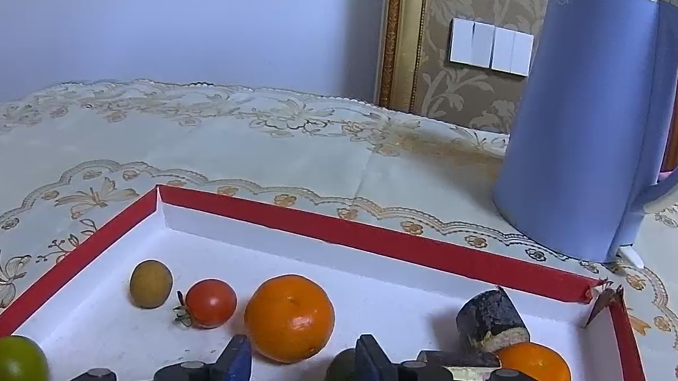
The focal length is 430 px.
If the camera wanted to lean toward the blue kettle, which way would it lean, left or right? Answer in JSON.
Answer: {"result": "right"}
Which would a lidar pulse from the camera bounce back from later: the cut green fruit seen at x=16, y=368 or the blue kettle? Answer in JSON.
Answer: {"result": "the blue kettle"}
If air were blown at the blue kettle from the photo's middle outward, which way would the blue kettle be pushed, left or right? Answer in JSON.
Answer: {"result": "right"}
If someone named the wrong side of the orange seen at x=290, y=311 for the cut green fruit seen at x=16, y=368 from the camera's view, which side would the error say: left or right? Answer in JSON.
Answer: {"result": "right"}
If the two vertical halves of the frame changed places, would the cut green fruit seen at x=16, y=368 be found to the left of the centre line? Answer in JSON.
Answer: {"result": "no"}
